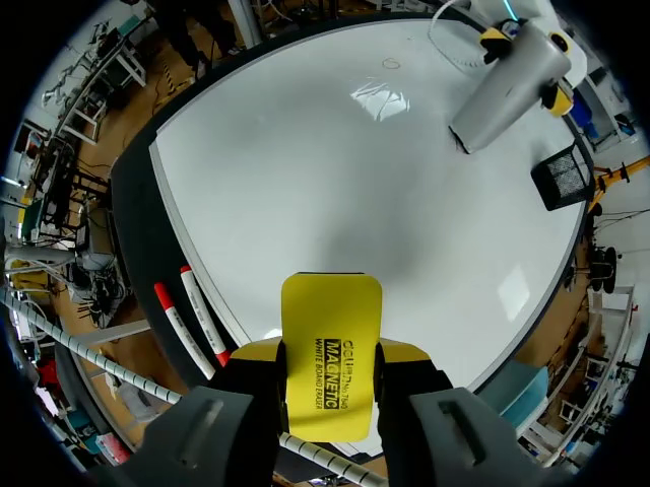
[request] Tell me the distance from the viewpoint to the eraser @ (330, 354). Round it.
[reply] 4 inches
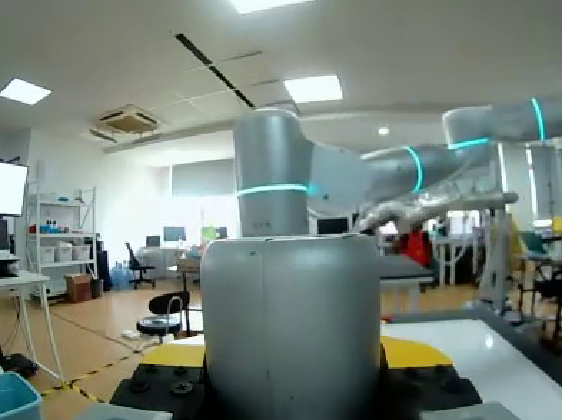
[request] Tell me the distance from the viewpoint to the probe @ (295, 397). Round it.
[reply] 3 inches
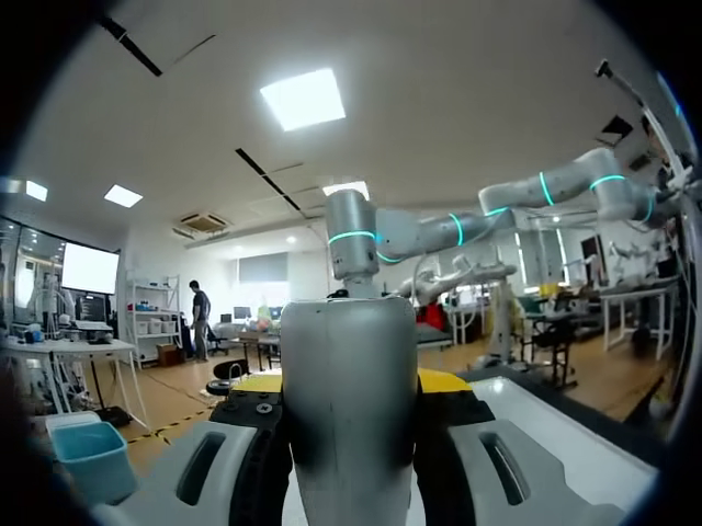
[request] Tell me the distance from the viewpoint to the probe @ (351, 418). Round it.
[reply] 3 inches
